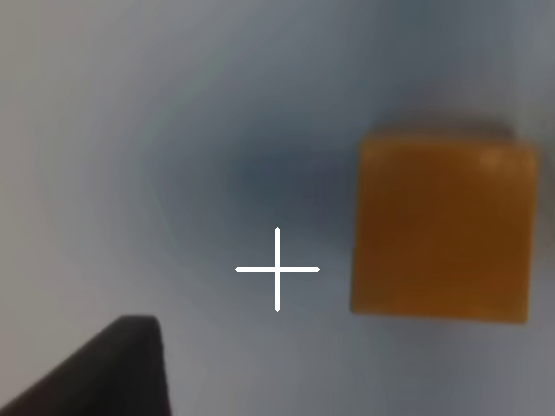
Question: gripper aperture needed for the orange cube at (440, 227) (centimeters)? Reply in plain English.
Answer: 4.3 cm, roughly.

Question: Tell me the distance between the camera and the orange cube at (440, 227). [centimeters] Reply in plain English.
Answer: The depth is 19.3 cm.

